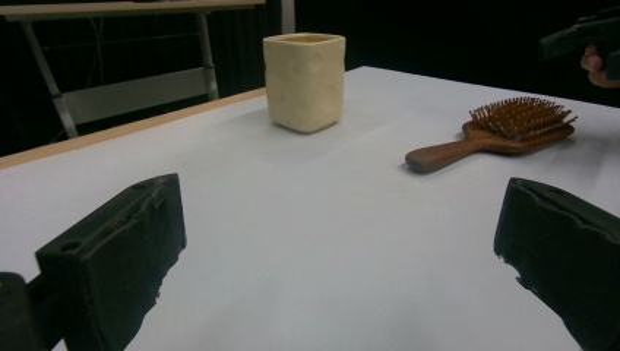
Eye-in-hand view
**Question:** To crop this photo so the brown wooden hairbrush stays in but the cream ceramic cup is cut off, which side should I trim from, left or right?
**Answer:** Left.

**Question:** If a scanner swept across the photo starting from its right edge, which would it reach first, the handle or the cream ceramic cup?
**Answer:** The handle.

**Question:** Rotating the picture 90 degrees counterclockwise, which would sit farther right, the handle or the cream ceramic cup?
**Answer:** The handle.

